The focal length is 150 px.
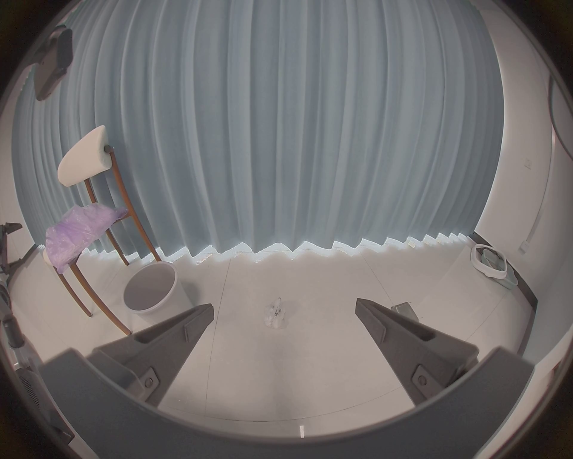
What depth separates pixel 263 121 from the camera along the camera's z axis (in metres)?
0.553

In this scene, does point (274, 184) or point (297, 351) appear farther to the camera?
point (274, 184)

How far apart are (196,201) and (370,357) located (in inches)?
41.14

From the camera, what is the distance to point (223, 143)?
1.950 feet

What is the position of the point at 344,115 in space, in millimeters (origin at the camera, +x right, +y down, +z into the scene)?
(241, -472, 526)

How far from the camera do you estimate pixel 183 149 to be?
58.9 centimetres

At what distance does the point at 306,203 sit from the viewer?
78.7 cm

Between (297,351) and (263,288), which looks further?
(263,288)

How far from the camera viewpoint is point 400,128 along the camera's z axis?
0.557m

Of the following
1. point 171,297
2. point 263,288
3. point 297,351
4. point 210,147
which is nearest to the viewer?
point 171,297

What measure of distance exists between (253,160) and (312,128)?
11.33 inches

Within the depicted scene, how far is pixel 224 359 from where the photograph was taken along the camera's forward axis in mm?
423

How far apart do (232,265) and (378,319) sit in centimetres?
85.0

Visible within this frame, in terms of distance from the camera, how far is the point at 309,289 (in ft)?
2.292

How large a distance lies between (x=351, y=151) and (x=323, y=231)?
1.450 ft

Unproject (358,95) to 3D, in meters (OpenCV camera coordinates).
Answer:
(0.302, -0.560, 0.483)

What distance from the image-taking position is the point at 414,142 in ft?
1.928

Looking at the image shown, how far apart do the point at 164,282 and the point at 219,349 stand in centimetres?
35.1

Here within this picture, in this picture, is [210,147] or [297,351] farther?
[210,147]

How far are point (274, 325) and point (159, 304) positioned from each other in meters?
0.400

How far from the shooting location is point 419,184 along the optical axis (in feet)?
2.367

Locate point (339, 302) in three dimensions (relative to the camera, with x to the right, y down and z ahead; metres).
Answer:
(0.237, 0.322, 0.629)

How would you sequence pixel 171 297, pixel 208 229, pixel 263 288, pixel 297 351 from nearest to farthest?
pixel 171 297 < pixel 297 351 < pixel 263 288 < pixel 208 229
